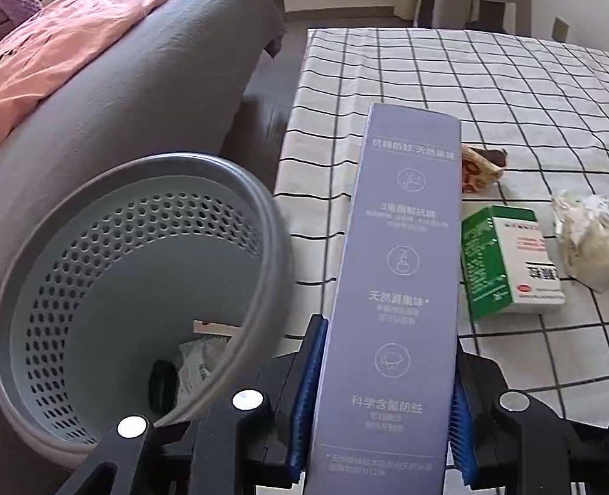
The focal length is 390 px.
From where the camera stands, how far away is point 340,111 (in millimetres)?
370

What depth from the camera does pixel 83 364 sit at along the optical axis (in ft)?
1.093

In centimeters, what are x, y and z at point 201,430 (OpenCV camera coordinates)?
(-2.3, 3.7, 7.2)

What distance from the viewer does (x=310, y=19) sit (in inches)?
71.02

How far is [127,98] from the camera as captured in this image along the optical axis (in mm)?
466

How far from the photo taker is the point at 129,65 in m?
0.503

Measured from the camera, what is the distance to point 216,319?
0.472 metres

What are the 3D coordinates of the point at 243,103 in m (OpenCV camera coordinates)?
(-0.238, -0.514, 1.329)

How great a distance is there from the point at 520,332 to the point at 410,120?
162 millimetres

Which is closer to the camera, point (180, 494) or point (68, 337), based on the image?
point (180, 494)

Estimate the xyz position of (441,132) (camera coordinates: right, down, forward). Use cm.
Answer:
(4.3, -3.7, 11.3)

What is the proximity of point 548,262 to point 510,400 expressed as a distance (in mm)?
173

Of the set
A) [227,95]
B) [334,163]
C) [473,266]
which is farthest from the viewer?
[227,95]

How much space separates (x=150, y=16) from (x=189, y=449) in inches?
31.92

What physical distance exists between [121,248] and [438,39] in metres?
0.508

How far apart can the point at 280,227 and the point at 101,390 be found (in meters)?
0.271

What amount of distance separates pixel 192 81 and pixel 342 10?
1526mm

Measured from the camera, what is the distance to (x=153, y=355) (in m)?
0.453

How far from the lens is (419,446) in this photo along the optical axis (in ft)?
0.250

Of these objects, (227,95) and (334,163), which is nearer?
(334,163)

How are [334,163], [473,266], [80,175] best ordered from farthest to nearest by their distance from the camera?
[80,175]
[334,163]
[473,266]

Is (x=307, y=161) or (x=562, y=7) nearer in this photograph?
(x=307, y=161)

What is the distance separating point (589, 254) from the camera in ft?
0.669
